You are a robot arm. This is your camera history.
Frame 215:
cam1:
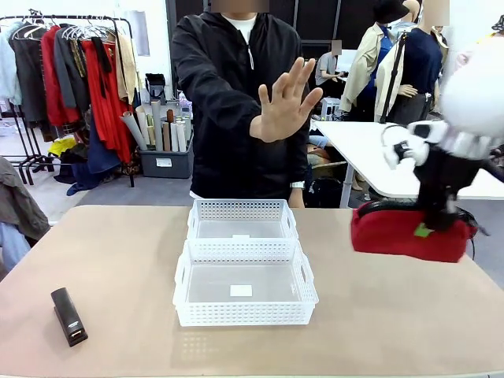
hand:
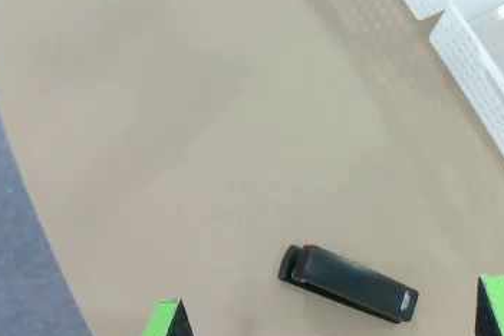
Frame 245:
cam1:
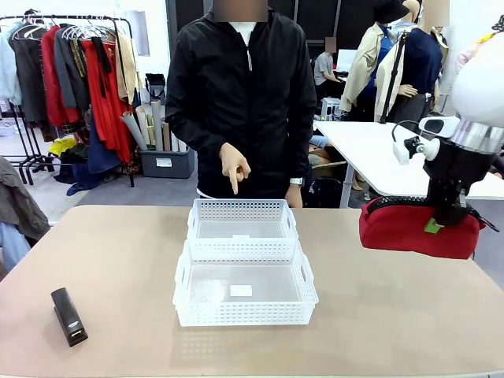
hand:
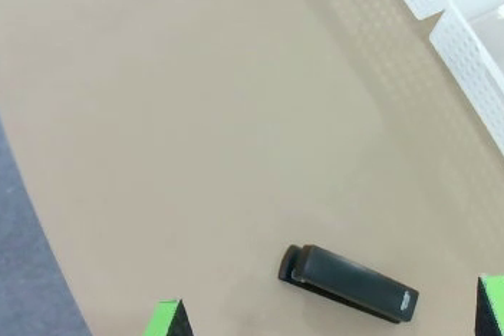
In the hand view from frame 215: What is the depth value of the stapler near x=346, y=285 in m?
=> 0.412 meters
